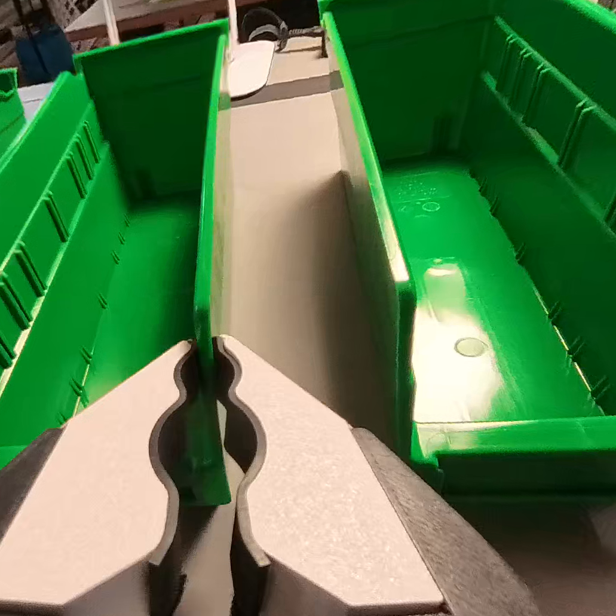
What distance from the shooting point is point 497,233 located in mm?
309

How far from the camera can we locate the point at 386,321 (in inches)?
6.10

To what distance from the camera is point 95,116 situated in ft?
1.08

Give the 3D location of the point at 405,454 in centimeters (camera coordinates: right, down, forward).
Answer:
(2.6, 4.4, 14.2)

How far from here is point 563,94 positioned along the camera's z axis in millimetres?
259

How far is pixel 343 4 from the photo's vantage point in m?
0.33

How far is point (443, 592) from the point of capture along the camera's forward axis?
67 millimetres

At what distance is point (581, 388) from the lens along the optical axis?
0.730 feet

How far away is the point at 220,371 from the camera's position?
0.391 feet

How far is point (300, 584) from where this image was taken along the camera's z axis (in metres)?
0.06

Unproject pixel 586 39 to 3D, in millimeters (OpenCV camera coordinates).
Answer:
(106, -104, 246)
